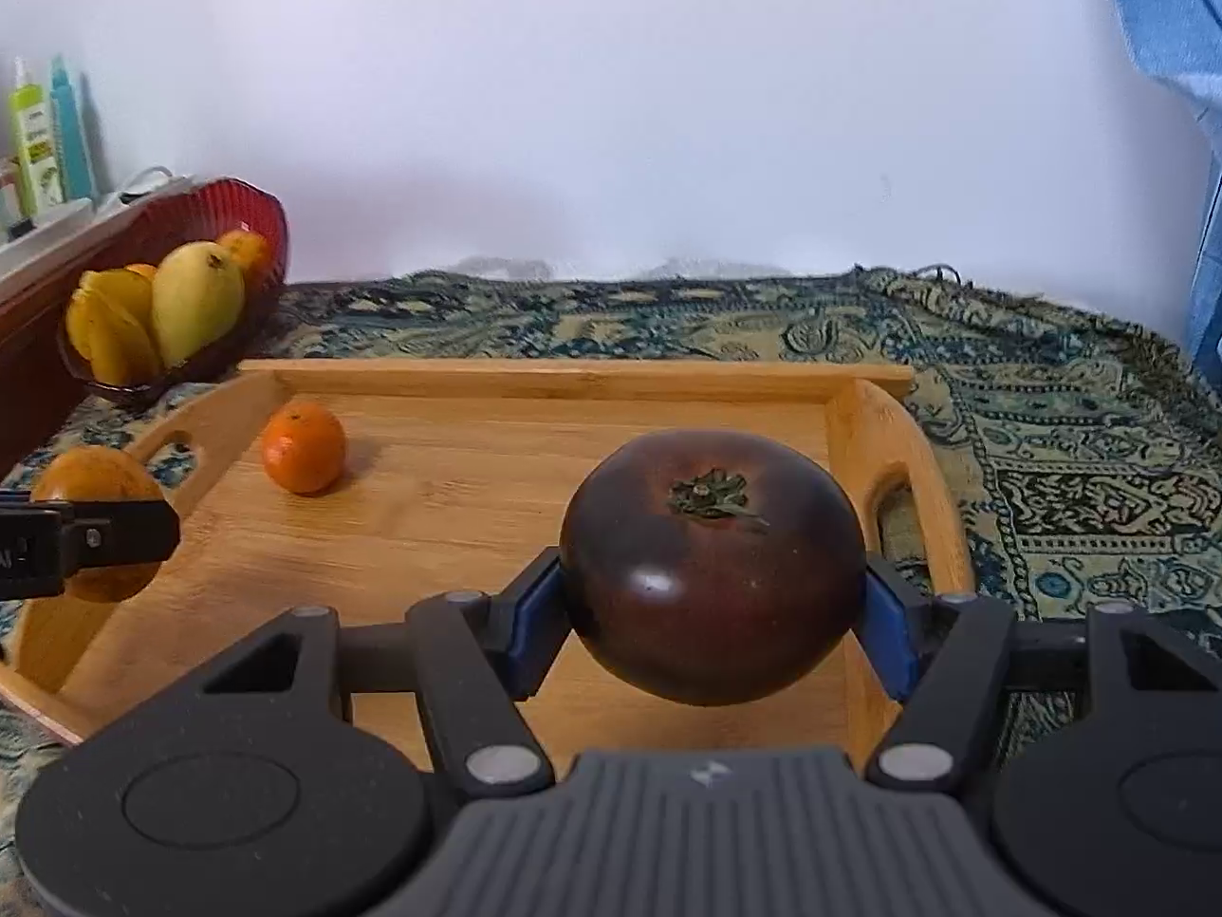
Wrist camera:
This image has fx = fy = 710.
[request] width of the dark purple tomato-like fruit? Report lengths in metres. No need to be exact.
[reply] roughly 0.05 m
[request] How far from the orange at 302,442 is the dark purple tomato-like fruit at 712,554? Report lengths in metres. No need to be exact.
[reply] I get 0.24 m.
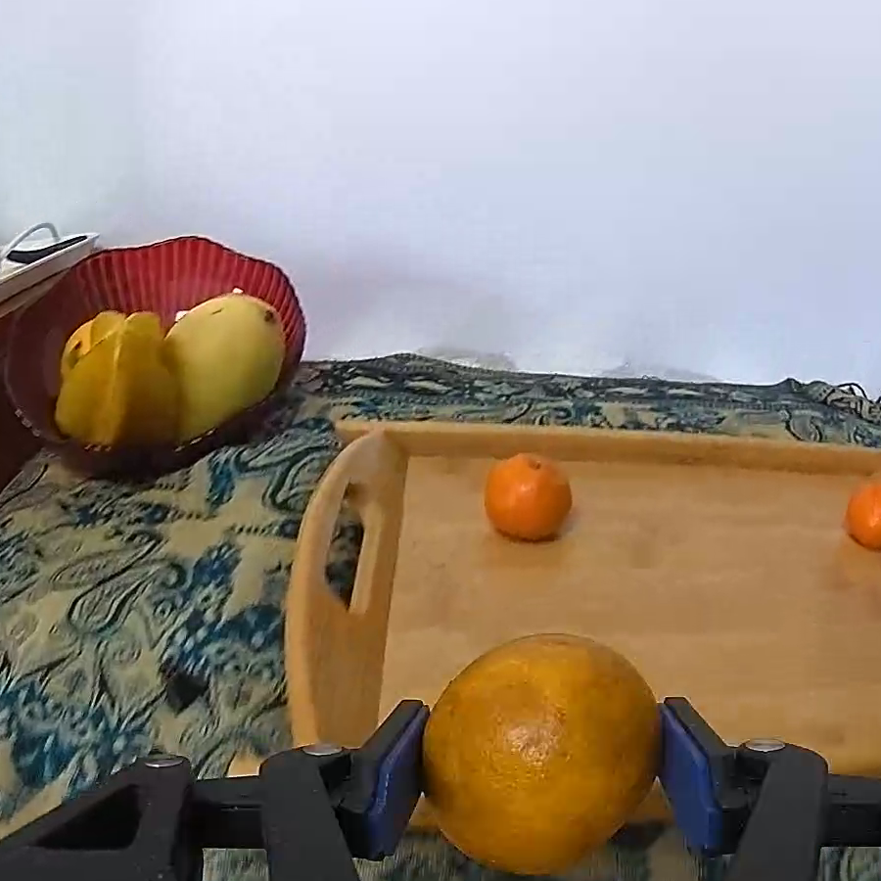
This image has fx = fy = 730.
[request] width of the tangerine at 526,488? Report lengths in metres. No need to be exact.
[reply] roughly 0.04 m
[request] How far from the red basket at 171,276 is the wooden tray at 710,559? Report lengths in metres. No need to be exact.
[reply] I get 0.45 m.
